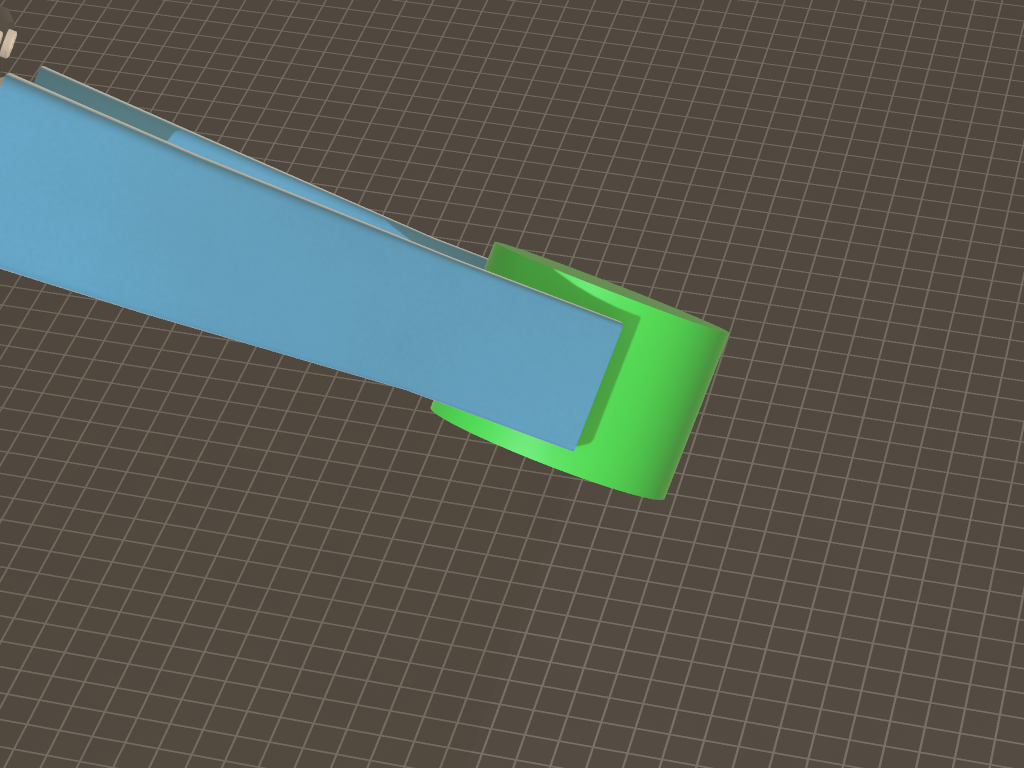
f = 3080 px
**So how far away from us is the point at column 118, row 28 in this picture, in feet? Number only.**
7.5

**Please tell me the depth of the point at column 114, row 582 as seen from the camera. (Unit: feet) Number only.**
6.0

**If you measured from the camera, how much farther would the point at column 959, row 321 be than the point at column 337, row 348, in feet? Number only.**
5.0

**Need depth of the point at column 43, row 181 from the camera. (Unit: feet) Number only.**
1.5

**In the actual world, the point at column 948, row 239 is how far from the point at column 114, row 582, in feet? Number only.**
2.0

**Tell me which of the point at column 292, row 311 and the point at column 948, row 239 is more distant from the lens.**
point at column 948, row 239

